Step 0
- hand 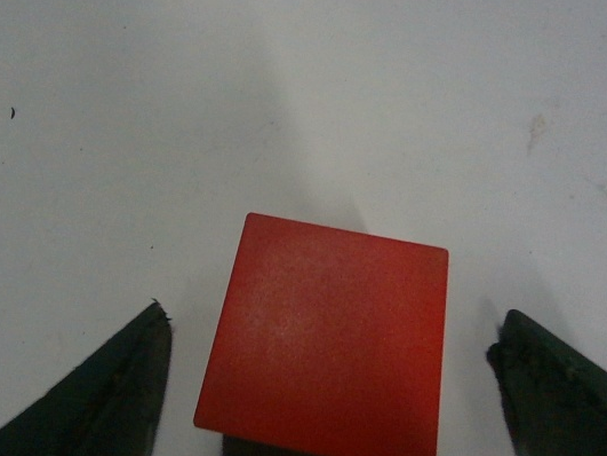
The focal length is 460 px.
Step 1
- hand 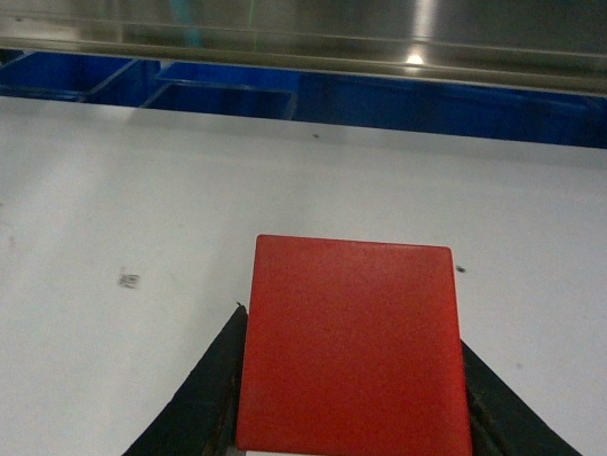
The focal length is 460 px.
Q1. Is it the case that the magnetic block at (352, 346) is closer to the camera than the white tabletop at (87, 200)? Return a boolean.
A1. True

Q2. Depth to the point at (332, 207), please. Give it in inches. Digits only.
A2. 16.2

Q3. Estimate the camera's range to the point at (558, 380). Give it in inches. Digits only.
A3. 11.8

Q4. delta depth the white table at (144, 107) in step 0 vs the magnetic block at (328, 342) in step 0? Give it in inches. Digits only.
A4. 2.2

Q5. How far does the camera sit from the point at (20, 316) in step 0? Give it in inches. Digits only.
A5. 4.4

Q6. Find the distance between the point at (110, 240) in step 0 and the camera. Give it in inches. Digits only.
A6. 4.7

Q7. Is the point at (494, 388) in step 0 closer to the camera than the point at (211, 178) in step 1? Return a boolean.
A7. True

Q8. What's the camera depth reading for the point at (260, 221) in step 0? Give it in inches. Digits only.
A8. 3.5

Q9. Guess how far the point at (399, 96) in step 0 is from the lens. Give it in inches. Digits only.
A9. 5.4

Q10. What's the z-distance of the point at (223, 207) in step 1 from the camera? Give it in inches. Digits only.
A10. 16.1

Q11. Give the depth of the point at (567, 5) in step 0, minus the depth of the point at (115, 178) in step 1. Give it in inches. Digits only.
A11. -10.9

